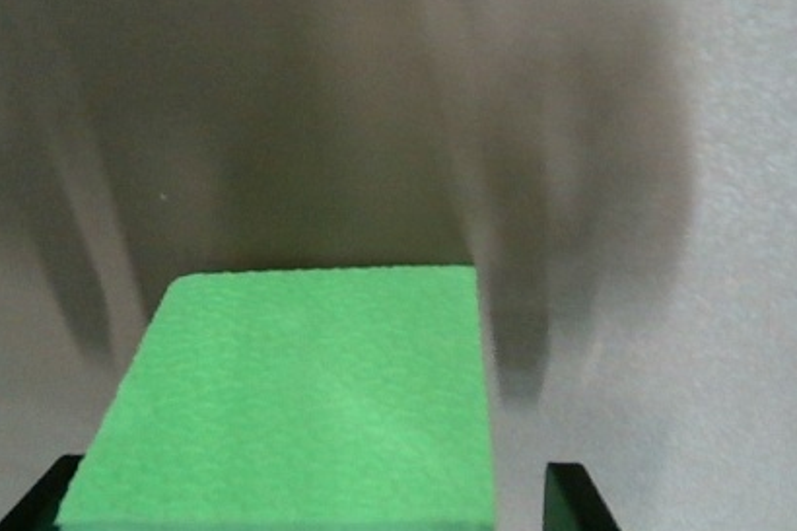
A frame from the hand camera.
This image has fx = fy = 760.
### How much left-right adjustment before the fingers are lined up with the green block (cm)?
left 0.2cm

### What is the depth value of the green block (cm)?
about 10.4cm

